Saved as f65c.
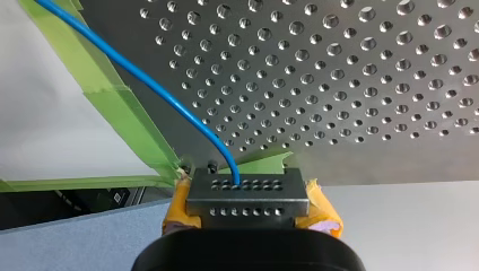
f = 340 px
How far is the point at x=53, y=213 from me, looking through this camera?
0.792 metres

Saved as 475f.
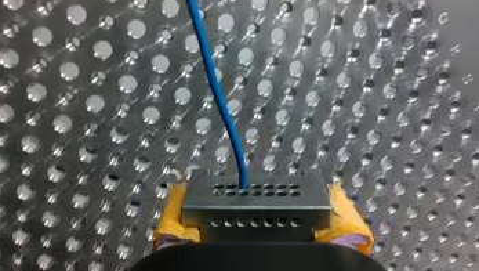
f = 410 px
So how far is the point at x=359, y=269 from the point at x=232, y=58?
0.156 metres

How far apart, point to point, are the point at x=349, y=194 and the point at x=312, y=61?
0.086 metres

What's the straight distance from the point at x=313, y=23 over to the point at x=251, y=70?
0.041 metres

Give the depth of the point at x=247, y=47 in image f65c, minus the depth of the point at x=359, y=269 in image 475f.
0.143 metres

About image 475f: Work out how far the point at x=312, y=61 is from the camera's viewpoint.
0.225 metres

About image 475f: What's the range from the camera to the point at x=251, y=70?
0.222 metres

